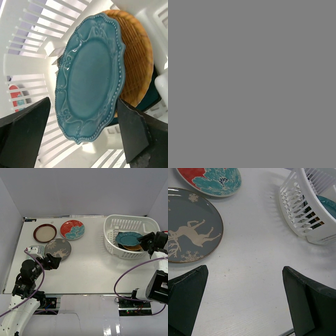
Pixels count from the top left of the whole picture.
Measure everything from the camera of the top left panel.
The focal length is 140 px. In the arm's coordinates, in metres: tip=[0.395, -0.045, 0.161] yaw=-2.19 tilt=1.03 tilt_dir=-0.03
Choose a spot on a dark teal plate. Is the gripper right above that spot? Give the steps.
Dark teal plate: pixel (152, 99)
Where the gripper would land: (104, 96)
Gap right in the picture: about 0.033 m
Gap up in the picture: about -0.011 m
Picture right, in the arm's axes = (cos(yaw), sin(yaw)) = (cos(-2.19), sin(-2.19)) = (-0.580, -0.814)
Picture up, in the arm's axes = (-sin(yaw), cos(yaw)) = (0.814, -0.580)
Move = gap right * picture right + gap up * picture up = 0.033 * (-0.580, -0.814) + (-0.011) * (0.814, -0.580) = (-0.028, -0.020) m
Target = tip + move = (0.395, -0.045) + (-0.028, -0.020) = (0.367, -0.065) m
Length of the move = sqrt((-0.028)^2 + (-0.020)^2) = 0.034 m
Lined up (within 0.02 m)? 0.034 >= 0.02, so no
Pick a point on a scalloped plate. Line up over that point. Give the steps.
Scalloped plate: pixel (90, 75)
Where the gripper would land: (104, 96)
Gap right in the picture: about -0.028 m
Gap up in the picture: about 0.028 m
Picture right, in the arm's axes = (cos(yaw), sin(yaw)) = (cos(-2.19), sin(-2.19)) = (-0.580, -0.814)
Picture up, in the arm's axes = (-sin(yaw), cos(yaw)) = (0.814, -0.580)
Move = gap right * picture right + gap up * picture up = -0.028 * (-0.580, -0.814) + 0.028 * (0.814, -0.580) = (0.039, 0.007) m
Target = tip + move = (0.395, -0.045) + (0.039, 0.007) = (0.434, -0.038) m
Length of the move = sqrt(0.039^2 + 0.007^2) = 0.040 m
Lined up before moving (within 0.02 m)? 0.040 >= 0.02, so no
